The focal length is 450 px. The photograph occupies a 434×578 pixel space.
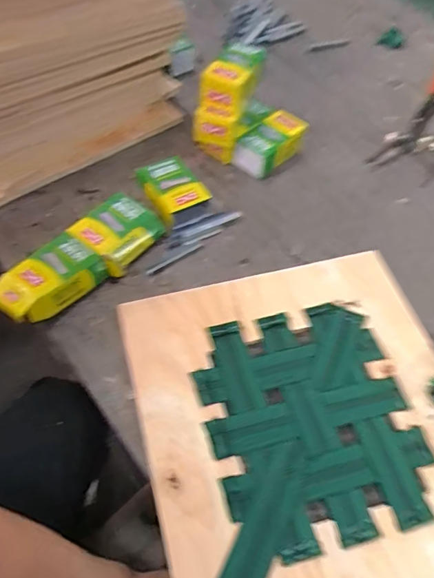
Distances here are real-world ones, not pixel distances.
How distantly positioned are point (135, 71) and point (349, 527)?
2.394 ft

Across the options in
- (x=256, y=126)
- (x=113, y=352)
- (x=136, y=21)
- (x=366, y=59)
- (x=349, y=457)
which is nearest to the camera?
(x=349, y=457)

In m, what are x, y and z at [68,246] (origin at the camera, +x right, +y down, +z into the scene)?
(-0.213, -0.060, 0.642)

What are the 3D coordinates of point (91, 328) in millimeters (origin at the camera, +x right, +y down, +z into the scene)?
(-169, 54, 603)

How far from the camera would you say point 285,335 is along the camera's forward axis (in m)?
0.611

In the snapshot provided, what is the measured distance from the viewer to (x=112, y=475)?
3.430 feet

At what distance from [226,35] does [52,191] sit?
56.6 centimetres

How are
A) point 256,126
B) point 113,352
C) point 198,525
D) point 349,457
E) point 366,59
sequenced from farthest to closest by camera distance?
point 366,59 > point 256,126 > point 113,352 > point 349,457 > point 198,525

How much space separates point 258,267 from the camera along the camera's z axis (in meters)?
0.677

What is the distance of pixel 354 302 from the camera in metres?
0.648

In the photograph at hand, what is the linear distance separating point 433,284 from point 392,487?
0.328 m

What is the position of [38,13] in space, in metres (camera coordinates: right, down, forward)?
(-0.238, -0.368, 0.606)

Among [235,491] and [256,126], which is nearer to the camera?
[235,491]

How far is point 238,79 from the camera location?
70.4 cm

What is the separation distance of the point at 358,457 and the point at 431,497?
0.088m

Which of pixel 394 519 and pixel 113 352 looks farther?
pixel 113 352

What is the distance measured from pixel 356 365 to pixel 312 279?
0.141m

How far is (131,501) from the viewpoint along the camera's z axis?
36.85 inches

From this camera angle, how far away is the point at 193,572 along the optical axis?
0.449 m

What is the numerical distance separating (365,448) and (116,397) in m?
0.308

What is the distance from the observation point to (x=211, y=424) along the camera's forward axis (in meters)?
0.531

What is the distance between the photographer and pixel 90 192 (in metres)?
0.744

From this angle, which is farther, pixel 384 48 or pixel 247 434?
pixel 384 48
